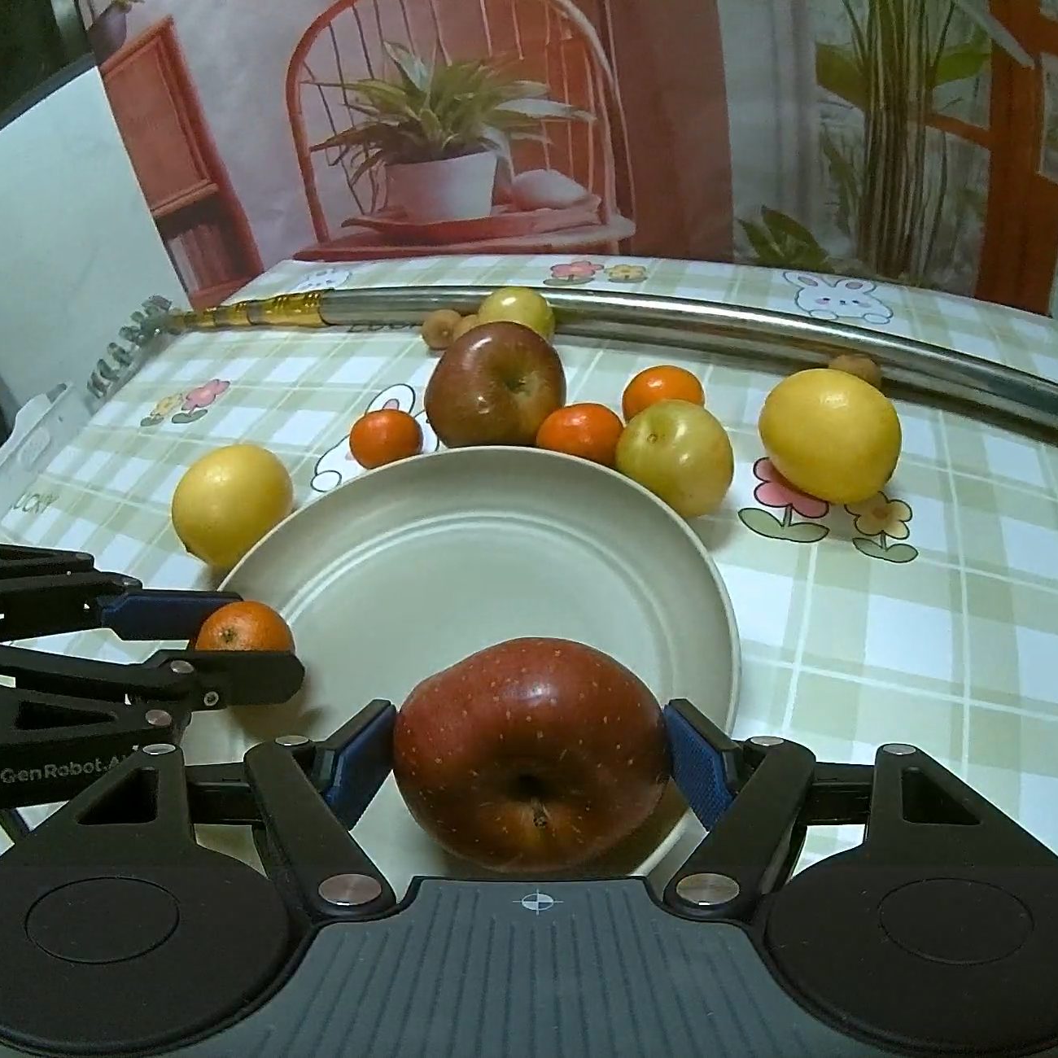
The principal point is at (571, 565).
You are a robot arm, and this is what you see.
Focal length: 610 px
1. Using a camera-centered coordinate system with x right, y down, z forward, where is the red apple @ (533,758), in millimeters?
[0, 37, 116]
2. in camera coordinates (x right, y down, z forward), what is the position of the tangerine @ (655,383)? use millimeters.
[55, -85, 266]
